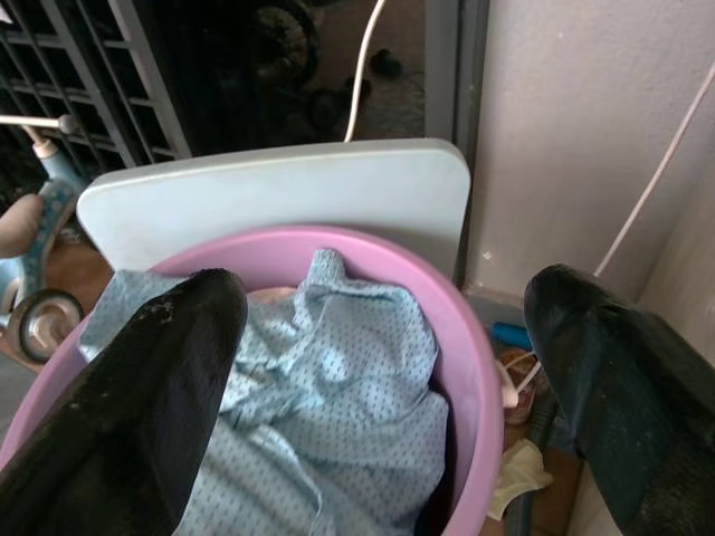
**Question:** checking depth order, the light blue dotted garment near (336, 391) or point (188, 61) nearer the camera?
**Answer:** The light blue dotted garment near (336, 391).

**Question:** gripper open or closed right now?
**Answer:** It's open, with the two fingers spread apart.

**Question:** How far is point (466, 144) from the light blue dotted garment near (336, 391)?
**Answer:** 0.555 m.

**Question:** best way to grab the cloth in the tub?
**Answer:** pinch a raised fold, lift slowly

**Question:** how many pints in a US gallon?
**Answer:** 8 pints

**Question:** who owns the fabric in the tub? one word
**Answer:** Unknown

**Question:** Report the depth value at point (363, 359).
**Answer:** 0.351 m.

